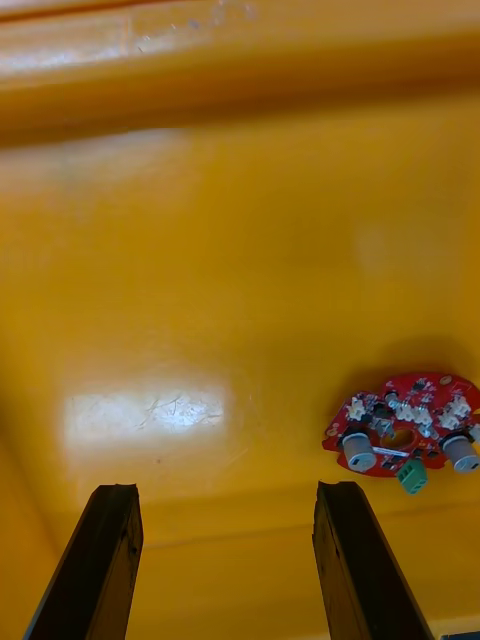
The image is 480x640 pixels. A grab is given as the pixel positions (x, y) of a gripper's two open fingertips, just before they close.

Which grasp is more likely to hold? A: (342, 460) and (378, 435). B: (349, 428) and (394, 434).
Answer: A

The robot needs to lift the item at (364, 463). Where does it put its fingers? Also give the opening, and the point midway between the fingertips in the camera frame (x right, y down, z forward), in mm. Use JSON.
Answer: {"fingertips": [[324, 456], [389, 438]], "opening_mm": 38, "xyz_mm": [73, 79, 225]}

